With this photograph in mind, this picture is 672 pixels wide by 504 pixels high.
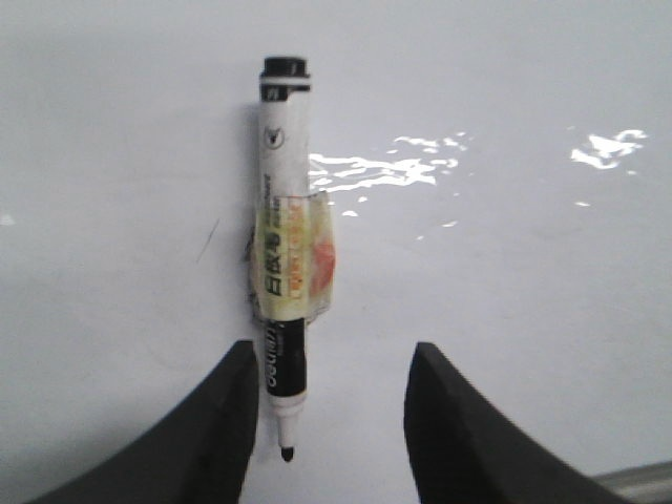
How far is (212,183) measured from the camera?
179 mm

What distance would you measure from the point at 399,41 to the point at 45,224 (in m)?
0.134

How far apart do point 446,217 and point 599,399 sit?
110mm

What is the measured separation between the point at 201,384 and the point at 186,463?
0.077ft

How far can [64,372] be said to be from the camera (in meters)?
0.184

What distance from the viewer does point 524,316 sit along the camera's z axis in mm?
212

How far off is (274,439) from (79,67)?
15.0 cm

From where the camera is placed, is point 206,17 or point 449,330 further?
point 449,330

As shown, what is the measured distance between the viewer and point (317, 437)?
207mm

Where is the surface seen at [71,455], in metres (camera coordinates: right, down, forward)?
(-0.097, 0.082, 0.191)

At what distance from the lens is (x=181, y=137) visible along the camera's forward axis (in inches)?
6.87

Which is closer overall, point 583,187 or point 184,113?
point 184,113

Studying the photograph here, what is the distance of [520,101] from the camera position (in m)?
0.192

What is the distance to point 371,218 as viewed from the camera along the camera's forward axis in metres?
0.192

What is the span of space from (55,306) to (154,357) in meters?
0.038

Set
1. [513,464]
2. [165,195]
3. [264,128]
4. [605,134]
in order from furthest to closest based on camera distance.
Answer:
[605,134]
[165,195]
[264,128]
[513,464]

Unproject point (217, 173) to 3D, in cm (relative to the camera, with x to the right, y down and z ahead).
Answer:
(-4.1, -2.0, 17.9)

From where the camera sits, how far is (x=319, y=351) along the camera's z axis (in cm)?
19.9

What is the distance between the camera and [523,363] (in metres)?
0.217

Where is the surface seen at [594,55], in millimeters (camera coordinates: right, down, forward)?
(95, -65, 193)

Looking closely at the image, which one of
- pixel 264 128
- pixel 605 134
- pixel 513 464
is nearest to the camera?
pixel 513 464

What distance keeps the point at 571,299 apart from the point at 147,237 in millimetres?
167

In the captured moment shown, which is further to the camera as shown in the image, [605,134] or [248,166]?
[605,134]
